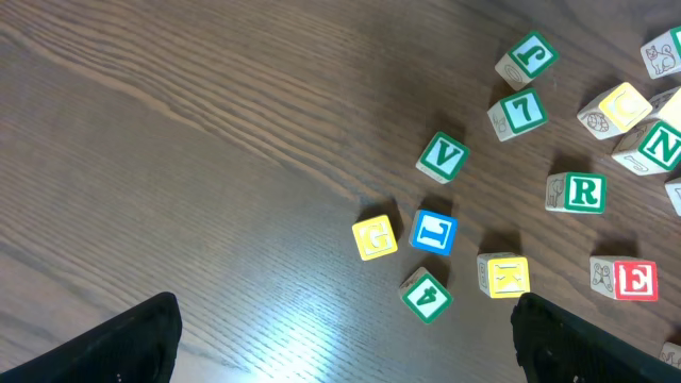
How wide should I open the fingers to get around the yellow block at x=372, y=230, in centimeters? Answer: Roughly 3.0 centimeters
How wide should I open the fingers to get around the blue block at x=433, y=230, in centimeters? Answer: Roughly 3.2 centimeters
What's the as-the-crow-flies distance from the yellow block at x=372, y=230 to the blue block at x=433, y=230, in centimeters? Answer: Roughly 4.7 centimeters
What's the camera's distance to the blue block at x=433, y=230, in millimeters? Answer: Roughly 271 millimeters
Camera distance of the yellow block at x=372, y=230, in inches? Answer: Roughly 10.9 inches
